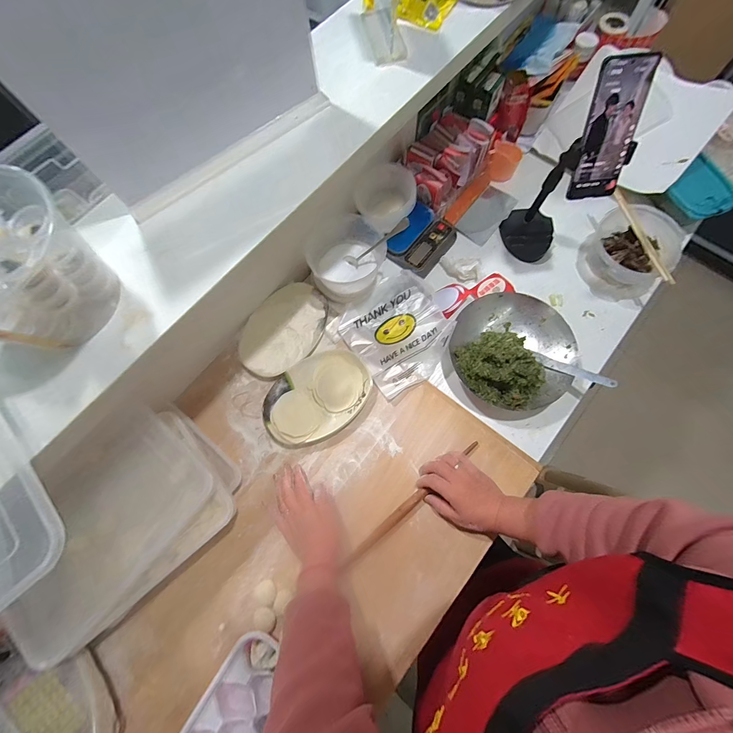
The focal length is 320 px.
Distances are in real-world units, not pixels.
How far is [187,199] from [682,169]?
91.3 cm

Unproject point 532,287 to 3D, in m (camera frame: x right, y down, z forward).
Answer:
(0.341, -0.162, 0.661)

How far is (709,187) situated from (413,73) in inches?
26.04

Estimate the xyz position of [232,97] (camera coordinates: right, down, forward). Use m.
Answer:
(-0.173, -0.347, 0.413)

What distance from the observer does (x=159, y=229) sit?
1.276 feet

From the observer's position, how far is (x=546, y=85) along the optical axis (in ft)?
2.282

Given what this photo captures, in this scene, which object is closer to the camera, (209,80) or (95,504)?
(209,80)

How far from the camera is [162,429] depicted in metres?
0.471

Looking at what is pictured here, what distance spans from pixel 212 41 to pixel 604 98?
0.490 meters

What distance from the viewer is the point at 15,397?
13.65 inches

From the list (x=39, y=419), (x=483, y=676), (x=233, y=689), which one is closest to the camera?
(x=483, y=676)

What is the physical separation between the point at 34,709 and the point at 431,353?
29.78 inches

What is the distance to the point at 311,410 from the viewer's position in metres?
0.575

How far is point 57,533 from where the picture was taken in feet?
0.887

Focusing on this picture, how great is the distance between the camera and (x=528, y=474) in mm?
535

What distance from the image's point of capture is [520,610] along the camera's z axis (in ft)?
0.951

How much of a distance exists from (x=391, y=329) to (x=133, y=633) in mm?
653

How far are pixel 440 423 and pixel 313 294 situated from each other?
1.140ft

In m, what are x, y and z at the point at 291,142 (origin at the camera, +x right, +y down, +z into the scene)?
(-0.101, -0.301, 0.431)

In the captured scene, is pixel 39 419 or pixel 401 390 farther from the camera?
pixel 401 390

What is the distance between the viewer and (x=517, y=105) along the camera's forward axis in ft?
2.248

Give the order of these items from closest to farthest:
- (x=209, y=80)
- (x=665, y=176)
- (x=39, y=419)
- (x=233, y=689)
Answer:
(x=39, y=419), (x=209, y=80), (x=233, y=689), (x=665, y=176)

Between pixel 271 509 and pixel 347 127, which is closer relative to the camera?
pixel 347 127
